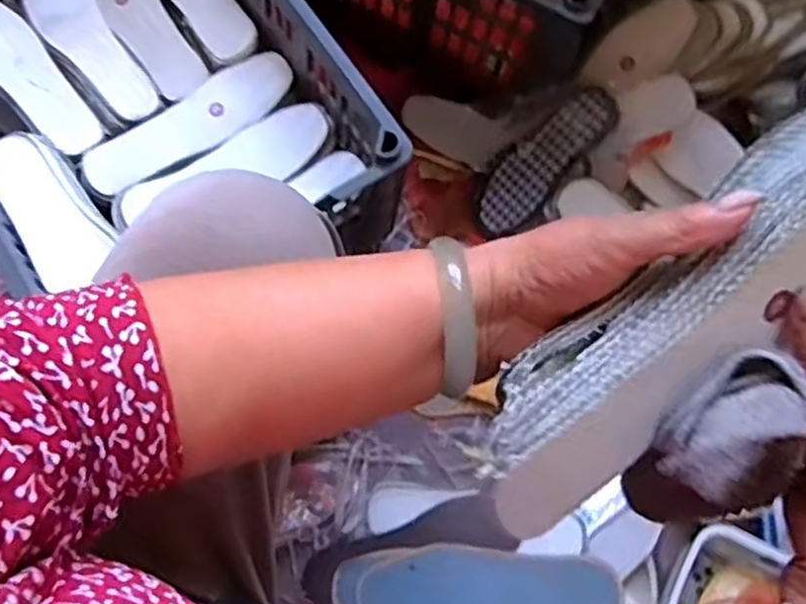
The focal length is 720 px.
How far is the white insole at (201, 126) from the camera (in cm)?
74.6
